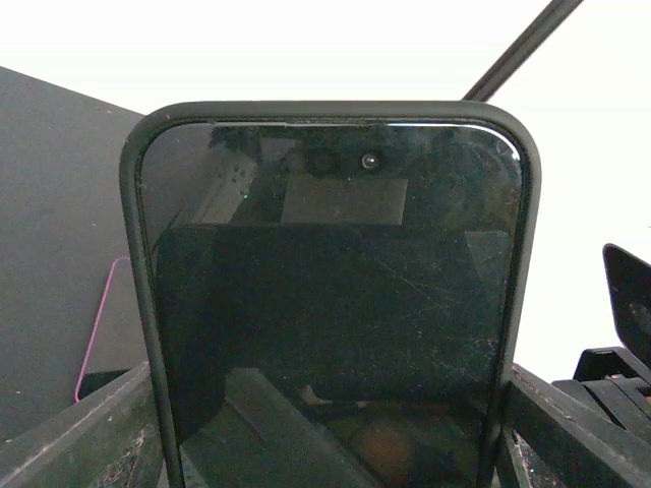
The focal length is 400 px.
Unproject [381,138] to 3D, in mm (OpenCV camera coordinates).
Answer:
(10, -19, 71)

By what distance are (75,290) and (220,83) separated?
362 mm

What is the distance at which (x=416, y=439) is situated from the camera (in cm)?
8.7

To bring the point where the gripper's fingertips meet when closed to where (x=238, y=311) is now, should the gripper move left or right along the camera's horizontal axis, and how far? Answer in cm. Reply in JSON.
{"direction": "left", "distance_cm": 1.8}

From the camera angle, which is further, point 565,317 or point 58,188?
point 565,317

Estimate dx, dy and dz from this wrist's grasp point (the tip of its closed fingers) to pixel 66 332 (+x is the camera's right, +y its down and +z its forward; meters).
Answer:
(-0.205, 0.035, 0.215)

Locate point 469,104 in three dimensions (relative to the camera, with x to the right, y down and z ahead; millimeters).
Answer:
(25, -25, 70)

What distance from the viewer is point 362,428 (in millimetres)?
87

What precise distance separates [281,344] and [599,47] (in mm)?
751

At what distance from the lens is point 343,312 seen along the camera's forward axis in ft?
0.262

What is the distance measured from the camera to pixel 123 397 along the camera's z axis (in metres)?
0.074

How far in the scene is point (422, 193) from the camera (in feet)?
0.241

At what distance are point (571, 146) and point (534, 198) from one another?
0.660 metres

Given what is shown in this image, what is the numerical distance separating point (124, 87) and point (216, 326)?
1.849ft

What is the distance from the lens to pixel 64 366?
293 millimetres

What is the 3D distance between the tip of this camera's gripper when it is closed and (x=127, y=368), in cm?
29.0

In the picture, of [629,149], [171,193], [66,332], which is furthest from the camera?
[629,149]

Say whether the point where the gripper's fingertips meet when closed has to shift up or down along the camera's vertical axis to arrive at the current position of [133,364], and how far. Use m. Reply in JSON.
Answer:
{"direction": "down", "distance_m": 0.065}

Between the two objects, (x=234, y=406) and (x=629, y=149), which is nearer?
(x=234, y=406)

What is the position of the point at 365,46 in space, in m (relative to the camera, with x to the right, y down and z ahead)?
(0.059, -0.303, 0.601)

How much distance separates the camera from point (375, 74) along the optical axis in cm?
64.6

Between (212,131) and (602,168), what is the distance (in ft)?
2.206

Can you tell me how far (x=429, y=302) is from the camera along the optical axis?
79mm

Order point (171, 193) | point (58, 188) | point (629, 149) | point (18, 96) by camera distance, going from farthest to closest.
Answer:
point (629, 149), point (18, 96), point (58, 188), point (171, 193)

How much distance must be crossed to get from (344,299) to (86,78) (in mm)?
575

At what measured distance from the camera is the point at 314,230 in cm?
7.6
